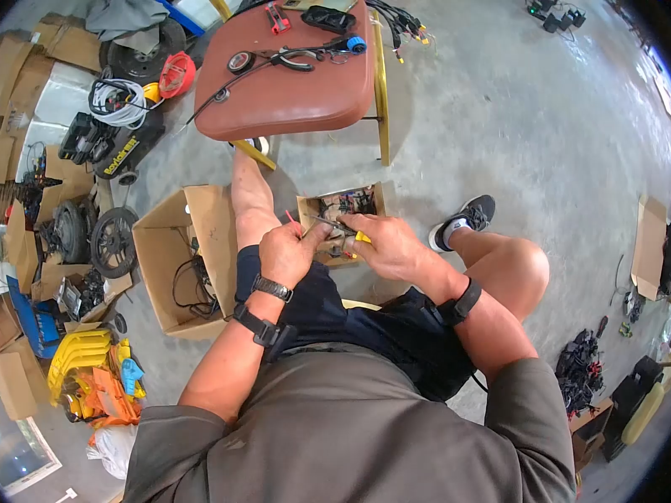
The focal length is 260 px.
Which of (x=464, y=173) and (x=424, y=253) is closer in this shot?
(x=424, y=253)

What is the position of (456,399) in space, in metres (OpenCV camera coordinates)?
(0.498, 0.588, 0.832)

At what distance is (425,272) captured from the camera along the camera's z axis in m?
0.325

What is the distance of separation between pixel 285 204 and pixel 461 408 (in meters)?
1.083

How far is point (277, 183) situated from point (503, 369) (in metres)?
0.850

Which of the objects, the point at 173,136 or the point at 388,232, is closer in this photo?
the point at 388,232

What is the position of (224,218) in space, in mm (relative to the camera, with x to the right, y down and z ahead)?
(-332, -102, 722)

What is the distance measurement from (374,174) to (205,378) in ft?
2.436

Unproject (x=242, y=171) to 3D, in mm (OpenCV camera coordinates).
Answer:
(-274, -240, 704)

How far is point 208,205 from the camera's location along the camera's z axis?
0.684m

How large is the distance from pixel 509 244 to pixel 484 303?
12.9 centimetres

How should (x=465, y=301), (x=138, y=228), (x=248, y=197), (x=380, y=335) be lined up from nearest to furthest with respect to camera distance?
(x=465, y=301) → (x=380, y=335) → (x=248, y=197) → (x=138, y=228)

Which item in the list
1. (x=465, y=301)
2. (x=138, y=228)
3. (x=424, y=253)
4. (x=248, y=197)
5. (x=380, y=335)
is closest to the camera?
(x=465, y=301)

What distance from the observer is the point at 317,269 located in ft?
2.033

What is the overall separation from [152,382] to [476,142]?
217.7 cm

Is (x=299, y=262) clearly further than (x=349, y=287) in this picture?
No

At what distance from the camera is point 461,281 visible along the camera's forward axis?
1.036 ft

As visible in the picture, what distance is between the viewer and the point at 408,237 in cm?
34.0

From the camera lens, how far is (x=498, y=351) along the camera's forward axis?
26.8cm

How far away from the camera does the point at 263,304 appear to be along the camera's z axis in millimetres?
348

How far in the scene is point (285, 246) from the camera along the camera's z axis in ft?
1.182

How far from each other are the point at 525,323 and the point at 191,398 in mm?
1075

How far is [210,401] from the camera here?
0.875 feet
